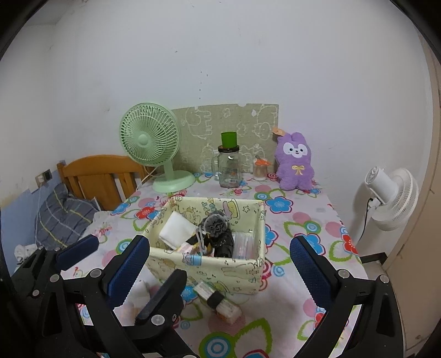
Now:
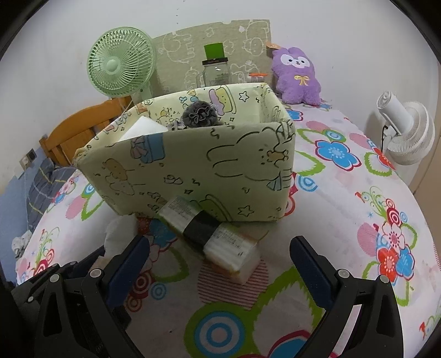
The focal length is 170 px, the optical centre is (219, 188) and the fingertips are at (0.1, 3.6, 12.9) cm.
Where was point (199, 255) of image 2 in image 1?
[211, 308]
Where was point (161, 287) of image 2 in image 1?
[187, 323]
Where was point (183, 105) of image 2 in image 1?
[204, 208]
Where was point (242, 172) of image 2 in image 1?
[237, 275]
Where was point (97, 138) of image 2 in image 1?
[147, 231]
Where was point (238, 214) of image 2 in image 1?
[232, 289]
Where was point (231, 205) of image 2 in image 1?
[229, 286]
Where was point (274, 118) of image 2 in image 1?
[257, 248]
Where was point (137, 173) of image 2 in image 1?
[181, 267]
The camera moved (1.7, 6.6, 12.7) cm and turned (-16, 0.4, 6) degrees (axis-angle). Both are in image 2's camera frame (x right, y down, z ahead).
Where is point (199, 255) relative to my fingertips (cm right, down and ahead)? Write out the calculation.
Same point in image 1: (211, 308)
Lens distortion: too large to triangulate
Estimated depth ≈ 10.9 cm
Right of the camera ≈ -1.3 cm
Down from the camera ≈ 4.5 cm
From the fingertips = (right, down, depth) − fingertips = (-1.3, 4.5, 10.9) − (0.1, 3.6, 12.9) = (-1.4, 0.9, -2.0) cm
Would the fingertips close on that exact spot? yes
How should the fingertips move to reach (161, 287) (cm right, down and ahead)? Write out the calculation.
Same point in image 1: (187, 323)
Lens distortion: noticeable, but triangulation still works here
Without the rotation = (187, 323) rotated by (16, -0.4, -6) degrees = (201, 261)
Shift in x = 201 − 161 = 40 px
Pixels from centre = 201 − 219 = -18 px
Depth = (focal length × move right − pixels from centre × move ahead) ÷ shift = (170 × 1.7 − (-18) × 12.7) ÷ 40 = (289 − (-228.6)) ÷ 40 = 517.6 ÷ 40 = 12.9 cm
Right of the camera ≈ -5.2 cm
Down from the camera ≈ 9.0 cm
From the fingertips = (right, down, depth) − fingertips = (-5.2, 9.0, 12.9) − (0.1, 3.6, 12.9) = (-5.3, 5.4, 0.0) cm
Would the fingertips close on that exact spot? no
